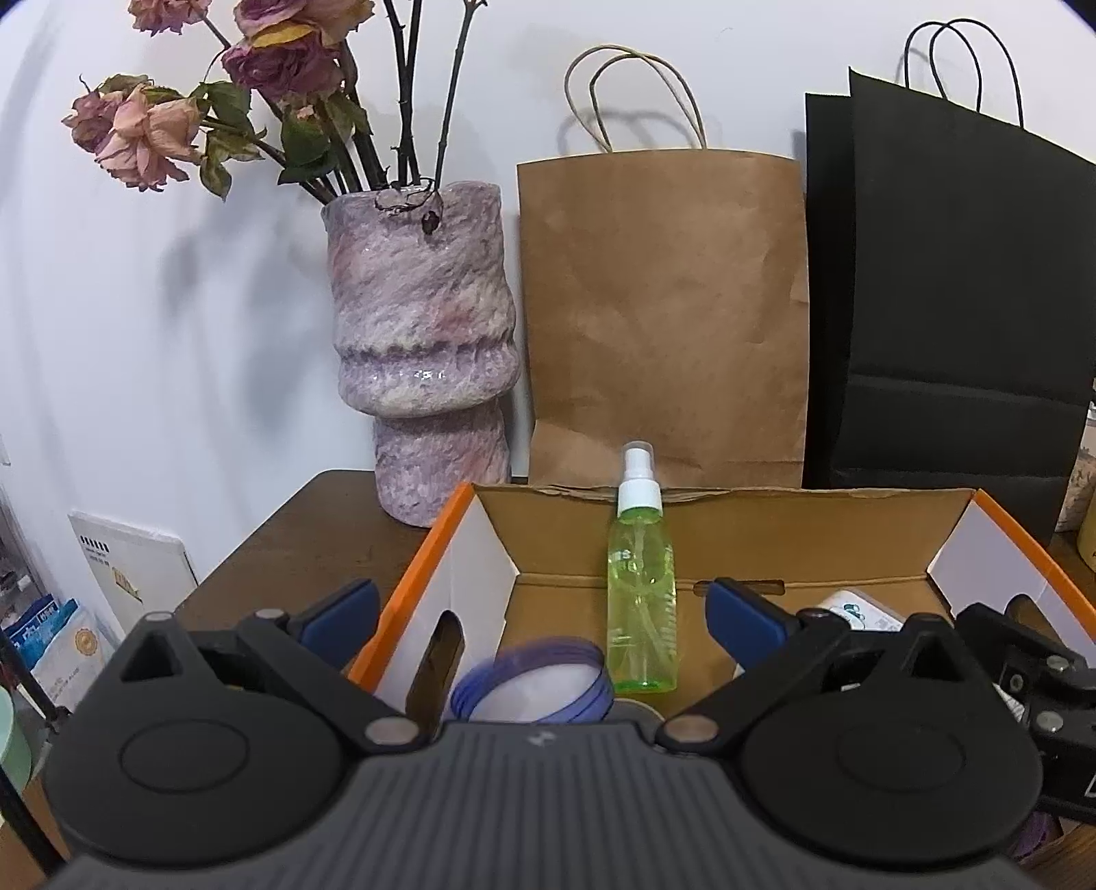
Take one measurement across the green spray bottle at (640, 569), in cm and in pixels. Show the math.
Actual size ≈ 3.2 cm
Endpoints: (606, 569), (674, 569)
Size in the image = 674 − 606 = 68 px
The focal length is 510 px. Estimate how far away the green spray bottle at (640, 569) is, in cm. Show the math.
Depth = focal length × actual size / size in the image = 510 × 3.2 / 68 = 24.0 cm
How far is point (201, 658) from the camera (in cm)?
6.8
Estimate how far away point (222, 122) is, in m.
0.260
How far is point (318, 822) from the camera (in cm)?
4.0
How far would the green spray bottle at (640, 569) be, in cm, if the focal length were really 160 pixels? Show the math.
Depth = focal length × actual size / size in the image = 160 × 3.2 / 68 = 7.5 cm
